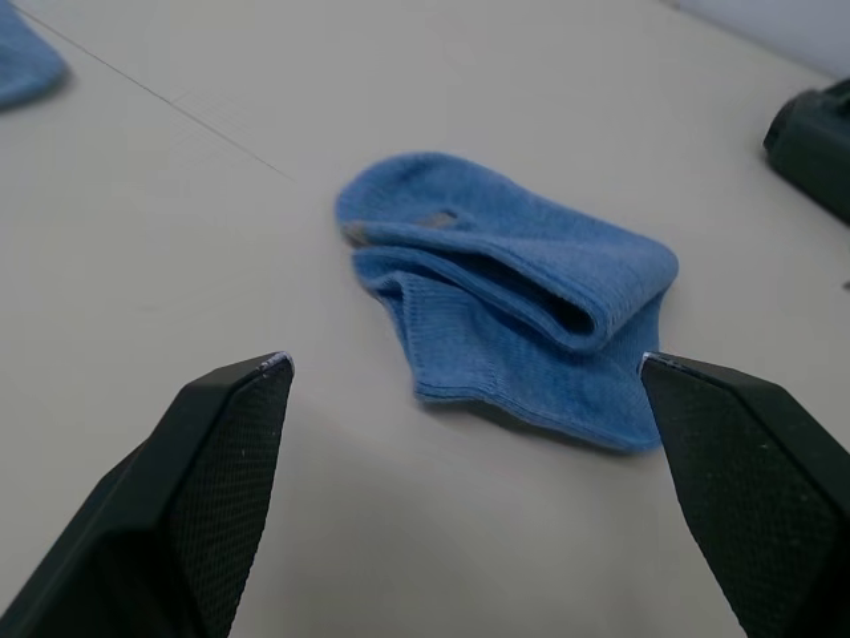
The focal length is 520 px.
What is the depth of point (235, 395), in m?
0.073
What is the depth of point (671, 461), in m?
0.091
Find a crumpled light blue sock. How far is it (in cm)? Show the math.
Position in the image: (511, 294)
Endpoints: (351, 257), (657, 335)
Apparent span = √((657 − 351)² + (335 − 257)²) = 316 px
Actual span ≈ 10.5 cm
Distance from the camera = focal length × actual span / apparent span = 520 × 10.5 / 316 = 17.3 cm
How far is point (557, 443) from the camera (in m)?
0.143
